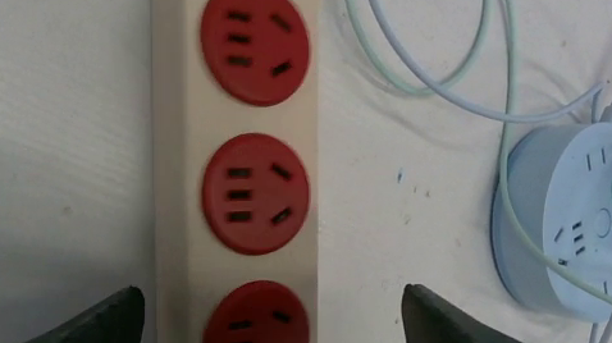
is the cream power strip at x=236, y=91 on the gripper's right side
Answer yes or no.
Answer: no
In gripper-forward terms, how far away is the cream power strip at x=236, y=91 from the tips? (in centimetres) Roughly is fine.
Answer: 4
